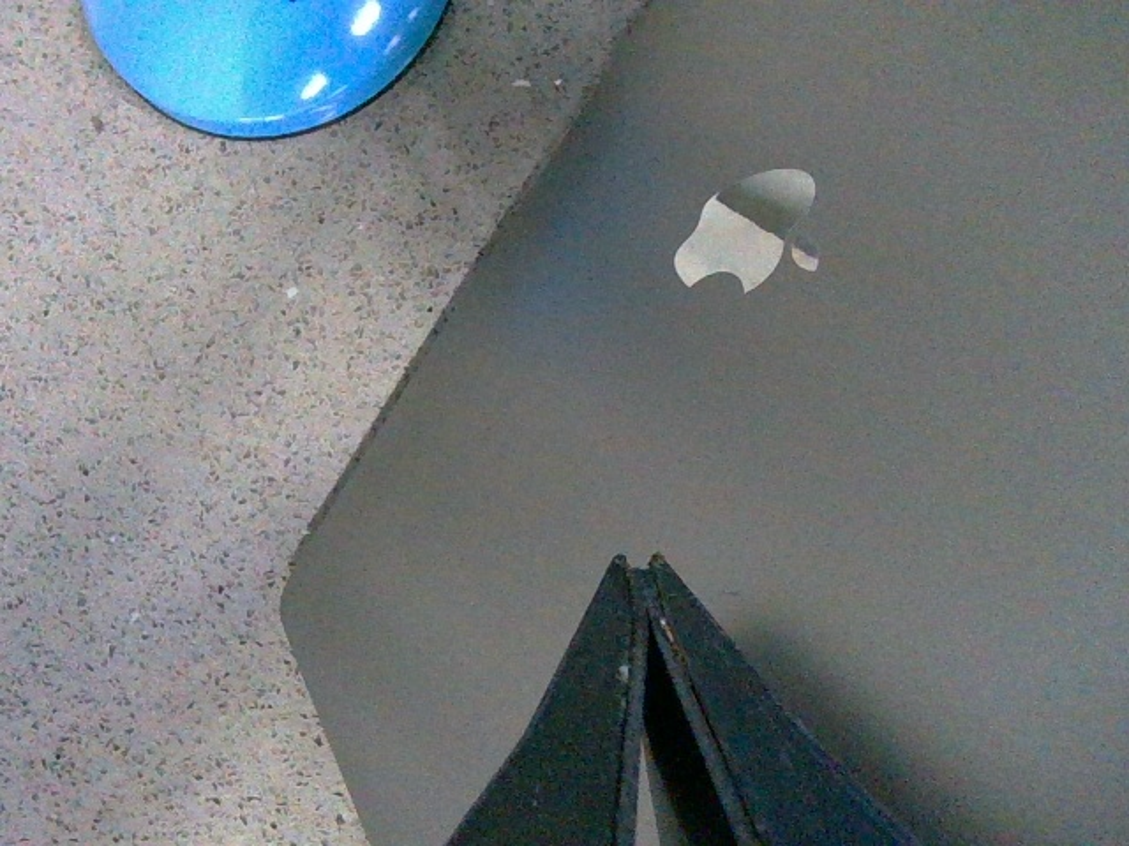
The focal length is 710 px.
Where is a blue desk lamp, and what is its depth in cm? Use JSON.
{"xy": [237, 69], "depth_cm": 24.1}
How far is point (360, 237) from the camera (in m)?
0.244
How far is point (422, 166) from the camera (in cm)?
24.5
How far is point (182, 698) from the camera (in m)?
0.232
